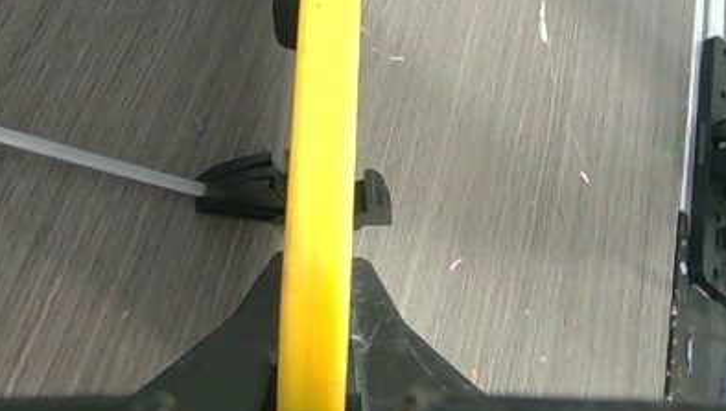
Q: From where this photo was taken, how far away is pixel (448, 74)?
A: About 0.382 m from the camera.
Q: Which is farther away in this picture, pixel (312, 39) or pixel (207, 161)?
A: Pixel (207, 161) lies farther out.
Q: Camera distance of pixel (511, 24)?
A: It's about 0.426 m away.
Q: Nearer to camera: pixel (612, 360), or pixel (470, 305)?
A: Pixel (470, 305) sits closer.
Q: I need to know if pixel (540, 253) is closer than 0.6 m to the camera.
A: Yes
